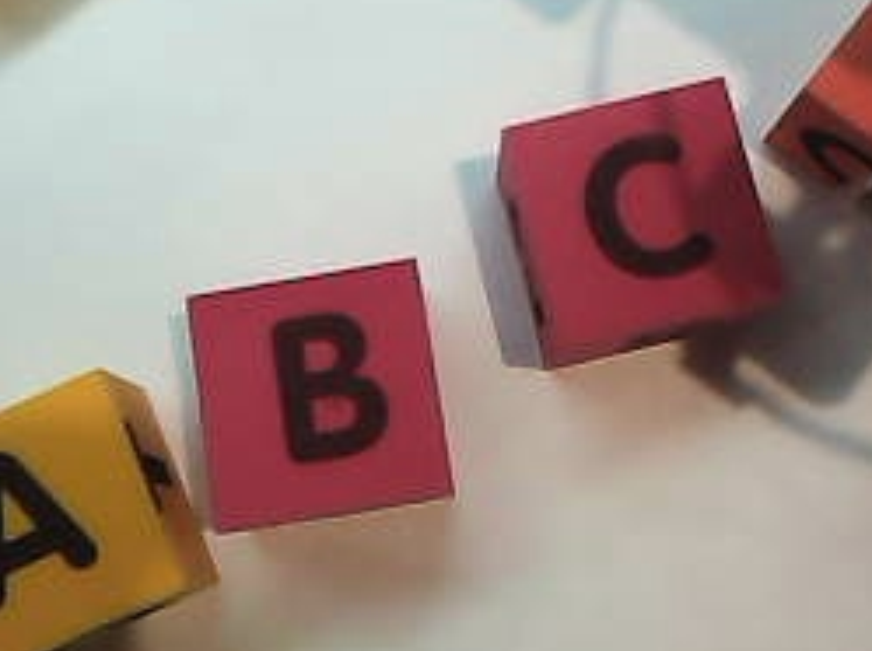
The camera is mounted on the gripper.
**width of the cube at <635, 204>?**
I'd estimate 0.052 metres.

